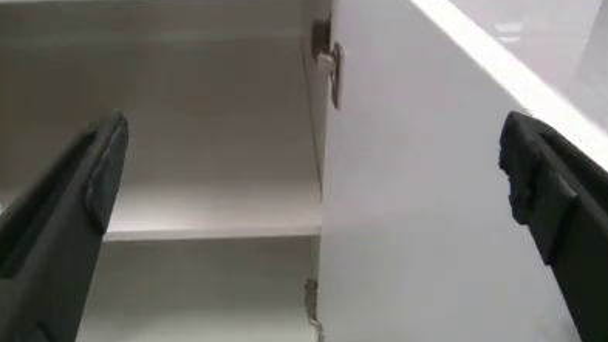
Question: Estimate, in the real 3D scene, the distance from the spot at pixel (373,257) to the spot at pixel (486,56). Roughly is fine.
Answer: 222 millimeters

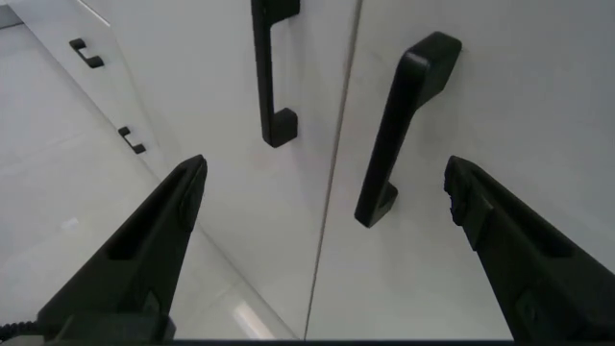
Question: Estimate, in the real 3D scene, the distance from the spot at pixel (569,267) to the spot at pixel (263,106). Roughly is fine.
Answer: 149 millimeters

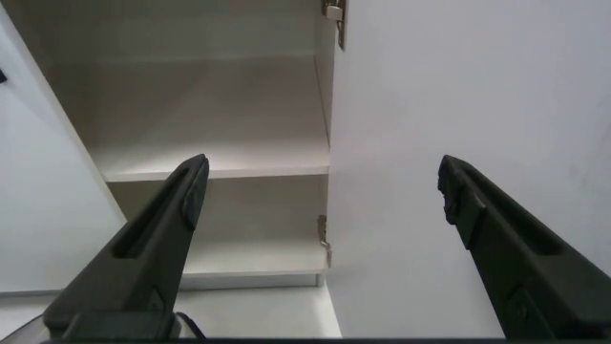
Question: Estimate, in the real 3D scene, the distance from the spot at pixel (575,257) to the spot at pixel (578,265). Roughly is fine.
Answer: 3 millimeters

